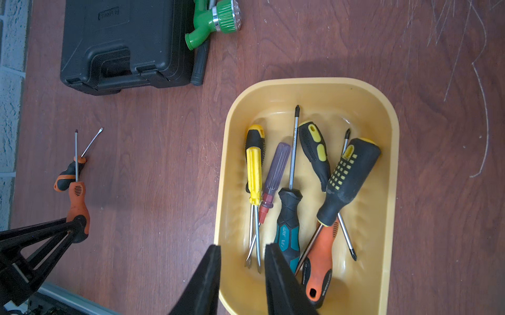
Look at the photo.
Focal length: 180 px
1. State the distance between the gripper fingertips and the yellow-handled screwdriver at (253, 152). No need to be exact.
Around 13 cm.
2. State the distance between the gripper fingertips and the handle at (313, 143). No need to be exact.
Around 15 cm.
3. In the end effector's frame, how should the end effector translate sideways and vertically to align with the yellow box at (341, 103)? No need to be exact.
11 cm right; 5 cm up.
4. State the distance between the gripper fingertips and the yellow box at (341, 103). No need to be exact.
Around 19 cm.
